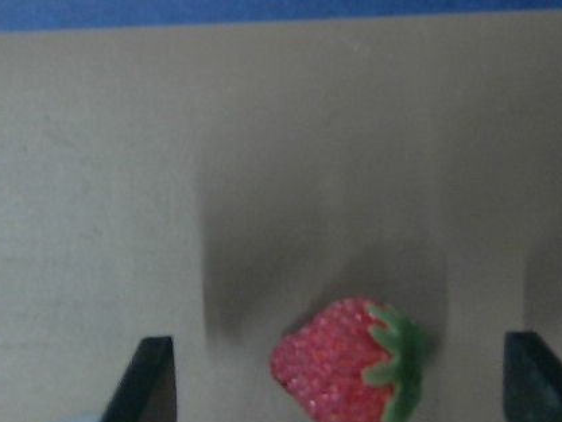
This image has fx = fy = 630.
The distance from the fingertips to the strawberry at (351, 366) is 0.9 inches.
